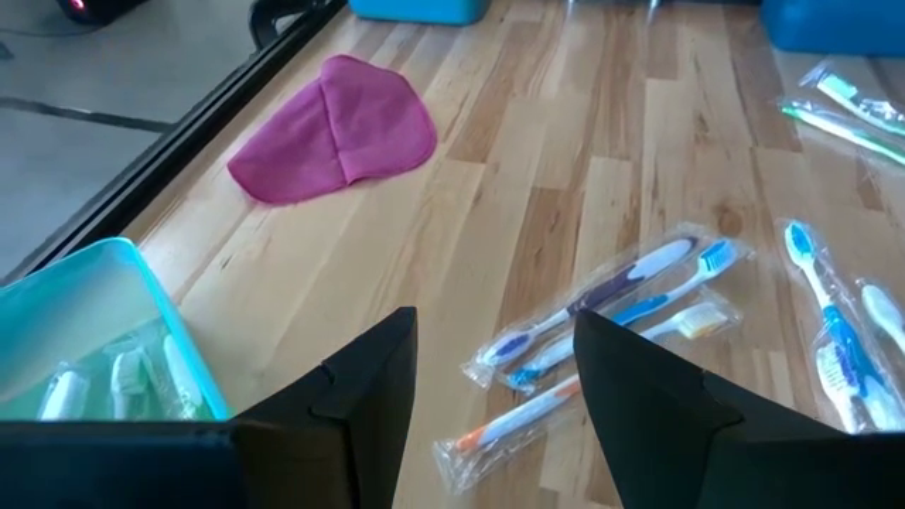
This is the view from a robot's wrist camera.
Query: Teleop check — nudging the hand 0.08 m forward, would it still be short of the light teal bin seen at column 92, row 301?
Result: Yes.
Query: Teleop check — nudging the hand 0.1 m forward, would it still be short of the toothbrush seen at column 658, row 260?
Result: Yes.
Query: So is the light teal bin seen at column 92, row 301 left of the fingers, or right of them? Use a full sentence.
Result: In this image, the light teal bin seen at column 92, row 301 sits on the gripper's left.
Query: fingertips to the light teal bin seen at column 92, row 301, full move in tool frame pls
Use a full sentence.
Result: In the end effector's own frame, reaching the light teal bin seen at column 92, row 301 takes a move of 24.2 cm left, 6.9 cm down and 16.4 cm forward.
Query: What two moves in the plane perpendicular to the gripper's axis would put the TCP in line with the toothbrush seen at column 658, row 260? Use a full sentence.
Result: The alignment correction needed for the toothbrush seen at column 658, row 260 in the gripper's own frame is 13.1 cm right and 5.6 cm down.
